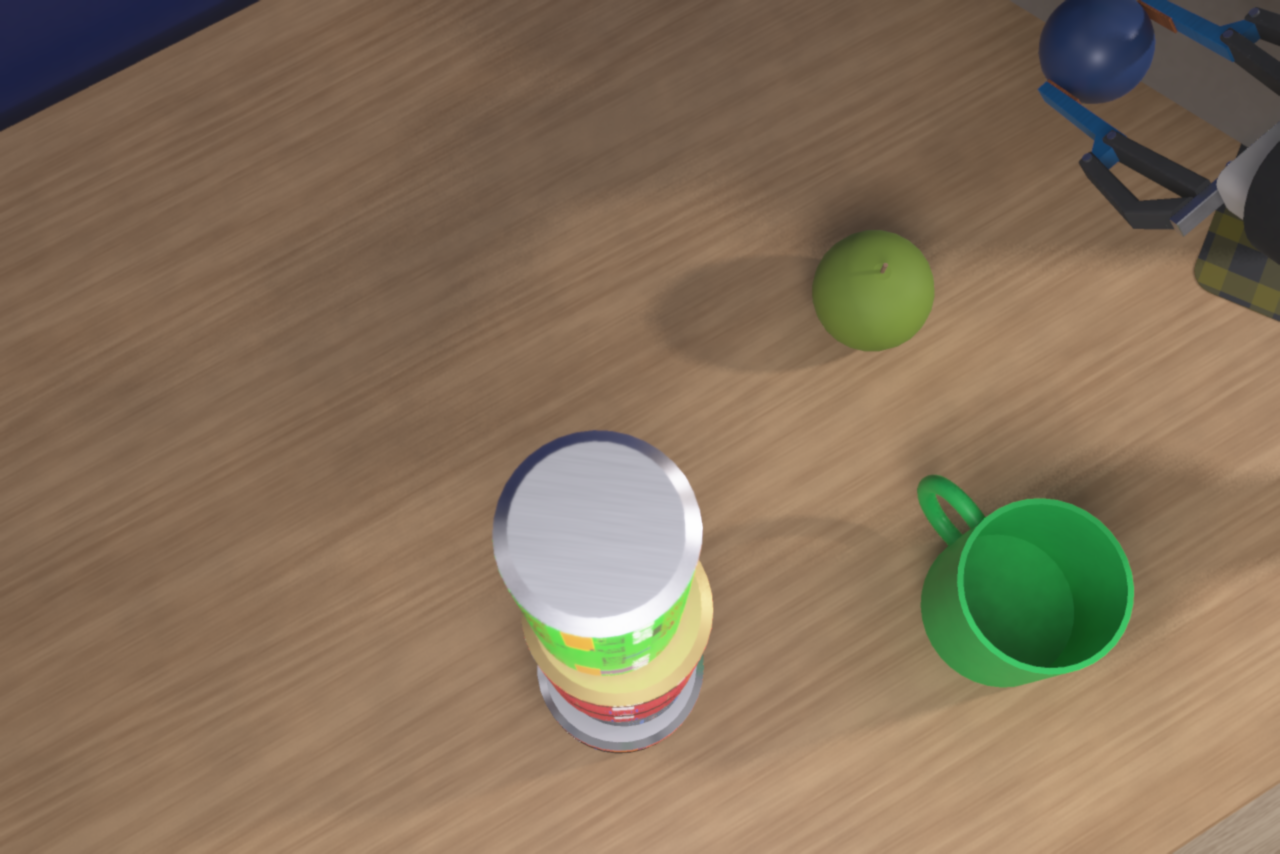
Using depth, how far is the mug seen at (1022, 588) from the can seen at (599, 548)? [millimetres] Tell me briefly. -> My estimate is 502 mm.
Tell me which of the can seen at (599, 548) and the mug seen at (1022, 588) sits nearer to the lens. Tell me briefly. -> The can is closest.
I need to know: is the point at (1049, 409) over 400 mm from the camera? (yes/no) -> yes
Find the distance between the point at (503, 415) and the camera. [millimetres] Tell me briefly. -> It's 827 mm away.
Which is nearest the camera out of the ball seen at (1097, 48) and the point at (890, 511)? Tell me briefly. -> The ball seen at (1097, 48) is nearer.
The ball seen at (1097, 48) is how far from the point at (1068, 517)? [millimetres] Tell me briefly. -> About 235 mm, straight-line.
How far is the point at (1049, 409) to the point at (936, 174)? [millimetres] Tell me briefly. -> Estimated: 159 mm.
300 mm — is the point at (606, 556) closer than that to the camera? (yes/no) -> no
